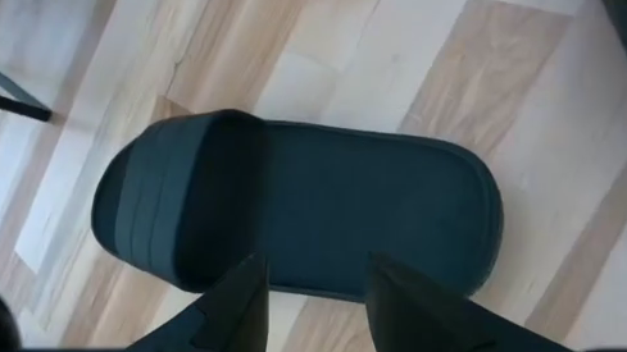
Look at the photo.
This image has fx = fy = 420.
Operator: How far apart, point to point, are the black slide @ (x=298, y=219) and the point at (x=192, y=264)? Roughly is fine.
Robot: 0.05 m
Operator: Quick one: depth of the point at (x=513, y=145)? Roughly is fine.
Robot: 0.19 m
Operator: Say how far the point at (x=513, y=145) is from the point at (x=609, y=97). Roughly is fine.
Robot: 0.04 m
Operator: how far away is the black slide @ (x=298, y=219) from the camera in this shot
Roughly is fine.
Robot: 0.20 m
